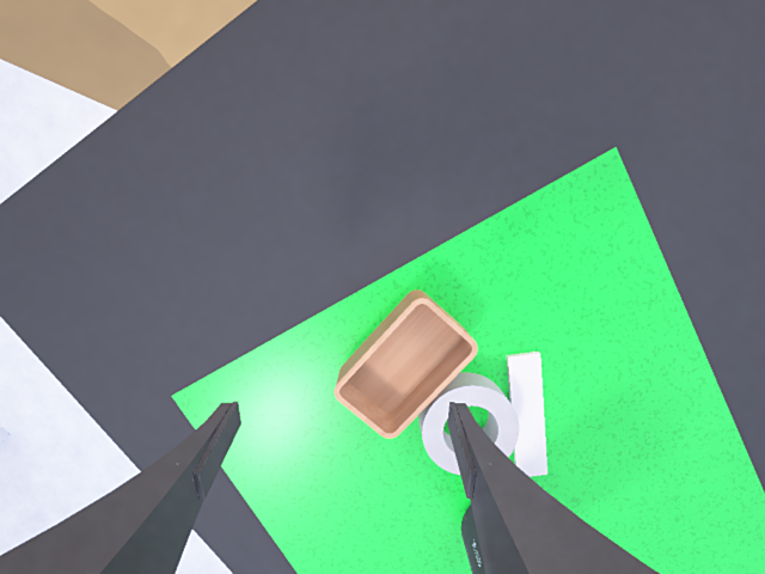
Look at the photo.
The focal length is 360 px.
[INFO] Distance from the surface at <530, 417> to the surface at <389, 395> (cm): 8.8 cm
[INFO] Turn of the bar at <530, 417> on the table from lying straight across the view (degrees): 83 degrees
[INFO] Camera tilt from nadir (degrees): 10 degrees
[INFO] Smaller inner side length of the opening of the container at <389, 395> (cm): 3.9 cm
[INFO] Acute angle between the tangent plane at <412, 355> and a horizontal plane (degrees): 0 degrees
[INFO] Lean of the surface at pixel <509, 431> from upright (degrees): 90 degrees
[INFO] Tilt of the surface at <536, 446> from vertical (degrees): 90 degrees
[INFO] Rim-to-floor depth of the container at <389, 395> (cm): 2.3 cm
